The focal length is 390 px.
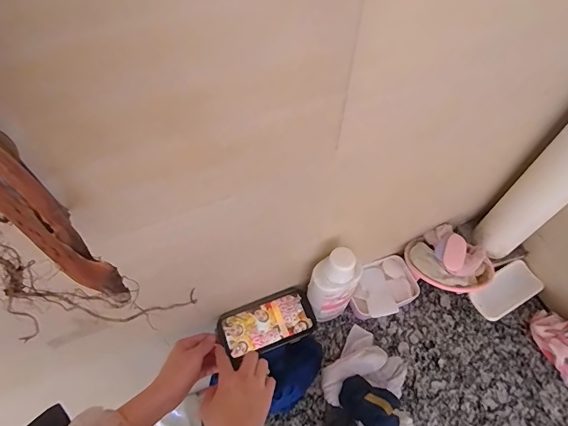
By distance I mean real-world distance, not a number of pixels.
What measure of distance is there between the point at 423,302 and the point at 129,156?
0.62m

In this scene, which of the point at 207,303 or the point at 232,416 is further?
the point at 207,303

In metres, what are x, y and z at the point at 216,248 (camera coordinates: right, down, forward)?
(-0.082, 0.044, 0.473)

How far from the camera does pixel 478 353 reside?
686mm

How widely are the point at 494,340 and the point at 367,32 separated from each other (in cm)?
63.7

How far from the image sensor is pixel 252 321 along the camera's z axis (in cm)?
63.6

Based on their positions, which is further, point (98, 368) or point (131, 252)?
point (98, 368)

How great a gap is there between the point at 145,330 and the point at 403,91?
0.47 meters

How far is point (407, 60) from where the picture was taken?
33.3 centimetres

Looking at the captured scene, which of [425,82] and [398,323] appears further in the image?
[398,323]

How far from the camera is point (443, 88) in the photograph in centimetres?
39.3

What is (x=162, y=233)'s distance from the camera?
39.3cm

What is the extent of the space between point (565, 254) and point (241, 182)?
0.63 meters

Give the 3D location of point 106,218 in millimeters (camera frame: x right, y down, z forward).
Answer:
(-153, 4, 334)

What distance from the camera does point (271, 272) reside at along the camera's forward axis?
590 mm

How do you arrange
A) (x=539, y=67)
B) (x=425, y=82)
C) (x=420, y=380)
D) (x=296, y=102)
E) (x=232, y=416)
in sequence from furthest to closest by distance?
(x=420, y=380) > (x=232, y=416) > (x=539, y=67) > (x=425, y=82) > (x=296, y=102)

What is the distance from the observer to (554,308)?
27.40 inches

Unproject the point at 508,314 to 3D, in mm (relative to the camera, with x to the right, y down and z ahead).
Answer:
(419, 190, 724)

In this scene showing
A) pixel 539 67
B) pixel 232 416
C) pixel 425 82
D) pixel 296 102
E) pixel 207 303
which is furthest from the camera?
pixel 207 303

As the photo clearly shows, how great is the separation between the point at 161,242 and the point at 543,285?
2.261ft

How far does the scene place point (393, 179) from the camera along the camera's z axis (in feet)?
1.67

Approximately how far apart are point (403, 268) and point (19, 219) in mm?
663

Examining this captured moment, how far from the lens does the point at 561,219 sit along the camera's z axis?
696 millimetres
